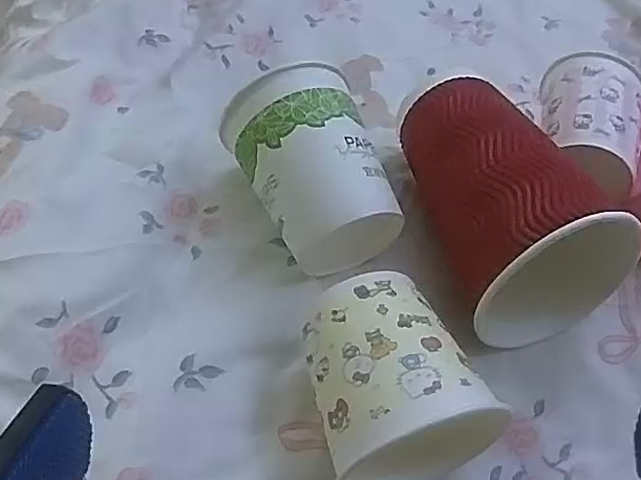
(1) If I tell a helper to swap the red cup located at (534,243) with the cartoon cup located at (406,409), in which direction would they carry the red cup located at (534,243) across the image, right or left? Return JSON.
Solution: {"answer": "left"}
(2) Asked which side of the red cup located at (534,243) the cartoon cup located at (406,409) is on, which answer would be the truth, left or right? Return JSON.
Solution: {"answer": "left"}
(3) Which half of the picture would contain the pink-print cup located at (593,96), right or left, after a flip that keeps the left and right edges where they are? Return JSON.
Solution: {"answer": "right"}
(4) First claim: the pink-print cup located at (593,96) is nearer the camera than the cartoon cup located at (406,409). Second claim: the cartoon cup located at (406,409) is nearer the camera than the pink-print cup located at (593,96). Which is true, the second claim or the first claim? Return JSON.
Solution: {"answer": "the second claim"}
